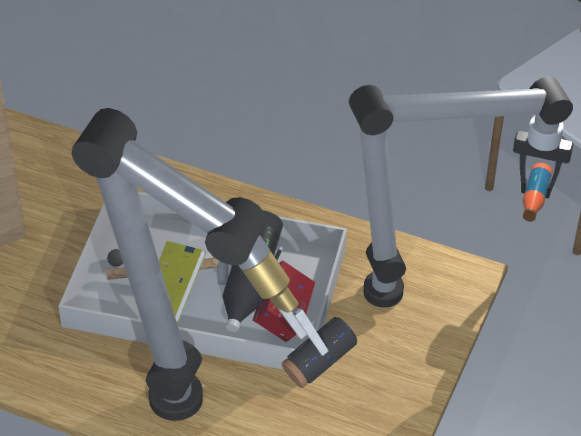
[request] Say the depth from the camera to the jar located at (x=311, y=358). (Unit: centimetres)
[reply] 321 cm.
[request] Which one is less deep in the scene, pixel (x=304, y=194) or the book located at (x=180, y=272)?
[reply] The book located at (x=180, y=272).
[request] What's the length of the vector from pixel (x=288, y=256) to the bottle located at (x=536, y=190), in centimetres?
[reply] 63 cm.
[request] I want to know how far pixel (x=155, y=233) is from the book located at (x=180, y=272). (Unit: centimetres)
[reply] 26 cm.
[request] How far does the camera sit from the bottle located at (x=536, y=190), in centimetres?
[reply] 367 cm.
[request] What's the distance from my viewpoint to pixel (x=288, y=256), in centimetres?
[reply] 387 cm.
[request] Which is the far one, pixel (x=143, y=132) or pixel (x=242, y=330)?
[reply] Pixel (x=143, y=132).
